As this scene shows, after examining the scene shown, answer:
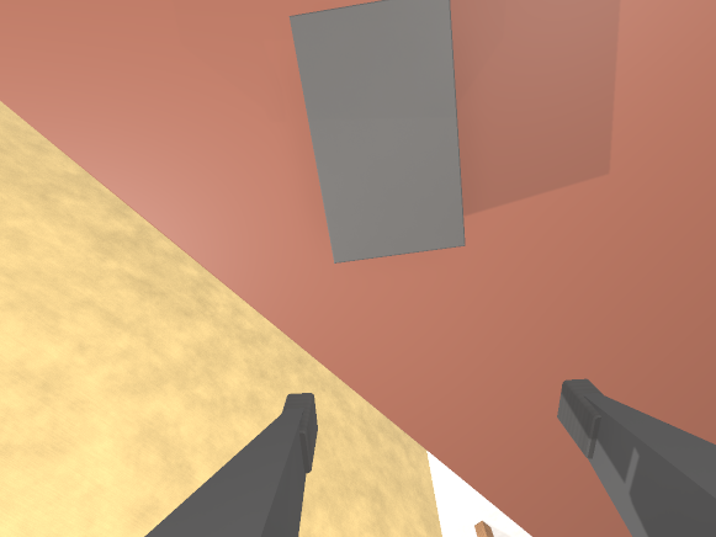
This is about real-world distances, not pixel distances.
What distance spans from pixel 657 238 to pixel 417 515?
811 millimetres

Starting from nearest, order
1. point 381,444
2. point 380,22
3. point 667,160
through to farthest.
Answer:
point 380,22, point 667,160, point 381,444

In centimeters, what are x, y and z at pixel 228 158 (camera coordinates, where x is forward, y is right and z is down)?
(26.4, -9.9, -8.6)

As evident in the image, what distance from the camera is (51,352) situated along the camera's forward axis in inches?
19.42

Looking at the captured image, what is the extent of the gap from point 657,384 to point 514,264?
0.191m

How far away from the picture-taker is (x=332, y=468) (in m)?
0.717

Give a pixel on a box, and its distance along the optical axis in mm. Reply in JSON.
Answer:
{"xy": [383, 123], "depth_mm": 183}

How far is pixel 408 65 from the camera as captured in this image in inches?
6.82

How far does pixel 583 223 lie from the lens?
26.7 centimetres

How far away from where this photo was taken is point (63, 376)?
1.587ft

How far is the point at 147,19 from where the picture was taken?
0.776 feet

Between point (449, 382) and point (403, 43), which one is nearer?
point (403, 43)

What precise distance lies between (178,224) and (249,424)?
0.490 m

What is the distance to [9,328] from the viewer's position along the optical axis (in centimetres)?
47.8

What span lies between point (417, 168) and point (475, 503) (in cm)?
153.8

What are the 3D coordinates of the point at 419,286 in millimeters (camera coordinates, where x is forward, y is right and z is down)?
(291, 53, 15)

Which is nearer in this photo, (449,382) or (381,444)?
(449,382)

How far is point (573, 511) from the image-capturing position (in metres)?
0.367
